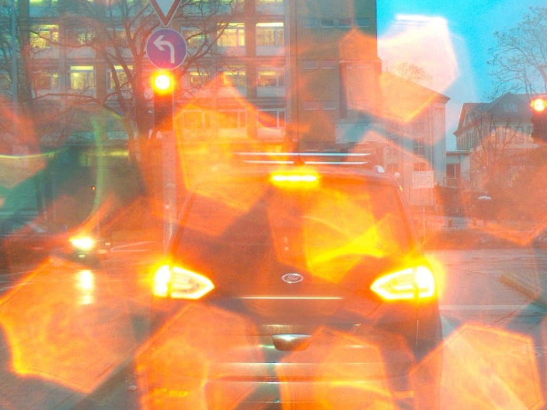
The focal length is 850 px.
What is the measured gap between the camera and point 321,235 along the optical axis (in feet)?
15.5

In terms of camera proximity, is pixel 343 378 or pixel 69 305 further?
pixel 69 305

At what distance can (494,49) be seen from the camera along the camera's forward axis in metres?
12.3

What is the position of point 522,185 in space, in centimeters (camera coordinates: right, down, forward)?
(370, -27, 1235)

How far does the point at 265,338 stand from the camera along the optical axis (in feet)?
15.3

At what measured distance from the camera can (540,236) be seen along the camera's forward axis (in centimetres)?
1221

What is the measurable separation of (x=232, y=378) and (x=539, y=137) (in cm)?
893

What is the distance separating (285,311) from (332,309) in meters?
0.26

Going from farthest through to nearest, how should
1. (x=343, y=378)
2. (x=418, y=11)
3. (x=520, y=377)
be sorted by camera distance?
1. (x=418, y=11)
2. (x=520, y=377)
3. (x=343, y=378)

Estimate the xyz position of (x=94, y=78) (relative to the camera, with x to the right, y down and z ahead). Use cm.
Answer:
(-258, -175, 1262)

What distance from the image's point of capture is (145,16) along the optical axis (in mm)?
12646

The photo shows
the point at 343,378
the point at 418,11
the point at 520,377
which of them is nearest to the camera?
the point at 343,378

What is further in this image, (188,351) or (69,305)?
(69,305)

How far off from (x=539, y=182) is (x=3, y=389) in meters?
8.37

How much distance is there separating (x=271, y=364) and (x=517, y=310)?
8.46 metres

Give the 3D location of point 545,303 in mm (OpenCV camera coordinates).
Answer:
(3983, 1379, 12177)

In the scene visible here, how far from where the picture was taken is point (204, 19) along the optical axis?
12703 mm

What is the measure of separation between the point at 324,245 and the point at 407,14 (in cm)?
1152

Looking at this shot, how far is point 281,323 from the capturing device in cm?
471

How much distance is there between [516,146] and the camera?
12391 mm

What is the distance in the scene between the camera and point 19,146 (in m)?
31.0

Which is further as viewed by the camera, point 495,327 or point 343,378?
point 495,327

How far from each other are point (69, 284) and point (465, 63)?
7.96 metres
